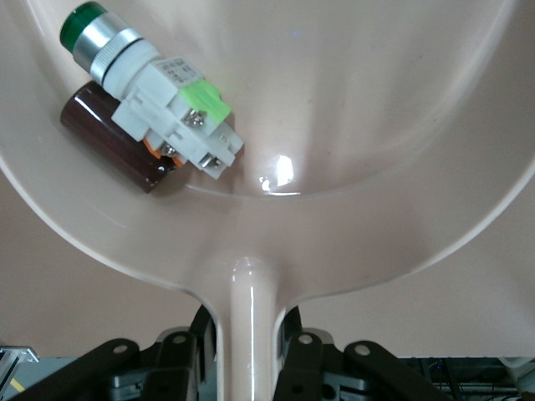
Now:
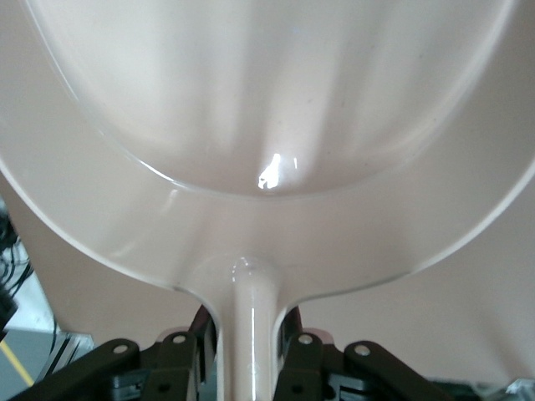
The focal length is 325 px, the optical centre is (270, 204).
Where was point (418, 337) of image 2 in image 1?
[441, 314]
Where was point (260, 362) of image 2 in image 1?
moved
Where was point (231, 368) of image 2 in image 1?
moved
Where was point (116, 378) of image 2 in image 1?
on the gripper
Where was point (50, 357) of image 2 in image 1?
out of view
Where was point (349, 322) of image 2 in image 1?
[350, 304]
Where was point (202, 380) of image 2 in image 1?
on the gripper
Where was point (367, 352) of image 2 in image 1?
on the gripper
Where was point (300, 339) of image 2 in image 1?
on the gripper
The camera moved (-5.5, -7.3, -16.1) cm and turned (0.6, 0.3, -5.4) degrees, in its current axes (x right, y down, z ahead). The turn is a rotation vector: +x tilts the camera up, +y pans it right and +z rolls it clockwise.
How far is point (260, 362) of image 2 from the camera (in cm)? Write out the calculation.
Same point in image 1: it moved, so can't triangulate
Depth: about 12.5 cm
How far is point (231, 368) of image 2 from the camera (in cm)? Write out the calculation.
Same point in image 1: it moved, so can't triangulate
Depth: about 12.5 cm
